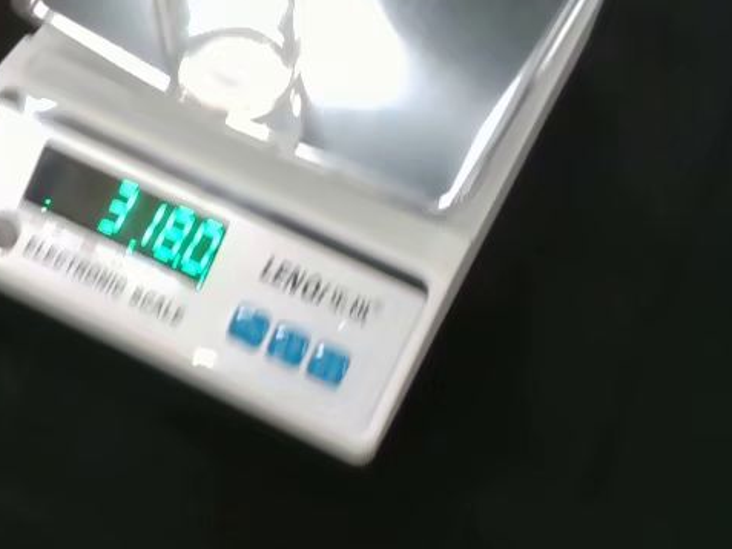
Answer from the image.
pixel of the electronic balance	column 272, row 177
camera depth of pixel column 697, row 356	38.5 cm
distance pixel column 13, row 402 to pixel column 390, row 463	14.3 cm
